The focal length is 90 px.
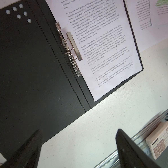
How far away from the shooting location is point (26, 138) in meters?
0.24

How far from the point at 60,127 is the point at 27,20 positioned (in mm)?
270

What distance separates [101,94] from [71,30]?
196 mm

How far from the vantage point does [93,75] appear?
0.28m

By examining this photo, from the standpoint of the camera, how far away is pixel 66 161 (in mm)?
296

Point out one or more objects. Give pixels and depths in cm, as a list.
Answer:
- file [102, 47]: 28.4 cm
- folder [0, 65]: 19.8 cm

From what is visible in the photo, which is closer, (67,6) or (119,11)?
(67,6)

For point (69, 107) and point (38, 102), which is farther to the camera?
point (69, 107)

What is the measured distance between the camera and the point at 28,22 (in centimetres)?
20.5

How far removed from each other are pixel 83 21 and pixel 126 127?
1.204ft

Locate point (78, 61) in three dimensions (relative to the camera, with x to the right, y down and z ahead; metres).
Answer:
(-0.016, -0.060, 0.263)

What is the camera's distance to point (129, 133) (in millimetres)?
378

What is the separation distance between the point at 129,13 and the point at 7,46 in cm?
35.4

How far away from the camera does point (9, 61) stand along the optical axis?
20.2cm

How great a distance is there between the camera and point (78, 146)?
0.30 m

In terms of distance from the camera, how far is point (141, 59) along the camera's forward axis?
34.6 cm

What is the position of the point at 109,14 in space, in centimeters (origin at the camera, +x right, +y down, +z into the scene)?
(7.1, -18.9, 27.6)

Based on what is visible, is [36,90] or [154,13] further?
[154,13]
